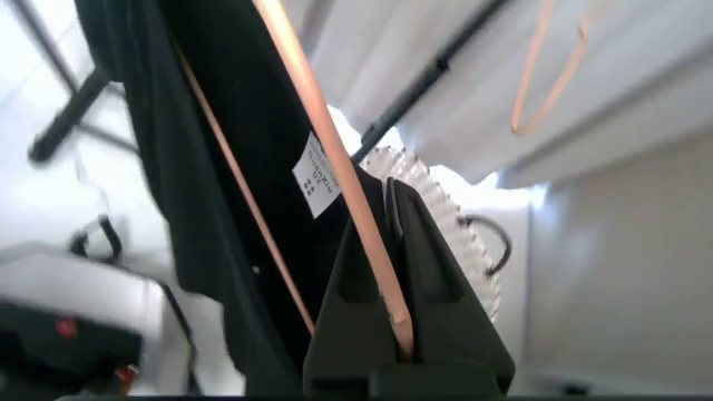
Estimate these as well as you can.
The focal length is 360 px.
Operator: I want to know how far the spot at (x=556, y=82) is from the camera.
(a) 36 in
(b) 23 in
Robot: (a) 36 in
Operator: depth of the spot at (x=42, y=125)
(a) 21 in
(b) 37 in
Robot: (b) 37 in
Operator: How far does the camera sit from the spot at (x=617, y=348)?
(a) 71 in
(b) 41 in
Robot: (b) 41 in
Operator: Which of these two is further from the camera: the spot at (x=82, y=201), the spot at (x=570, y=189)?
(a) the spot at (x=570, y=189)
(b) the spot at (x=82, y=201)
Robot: (a) the spot at (x=570, y=189)
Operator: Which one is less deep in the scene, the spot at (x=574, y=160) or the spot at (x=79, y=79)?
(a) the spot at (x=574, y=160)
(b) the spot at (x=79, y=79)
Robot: (b) the spot at (x=79, y=79)
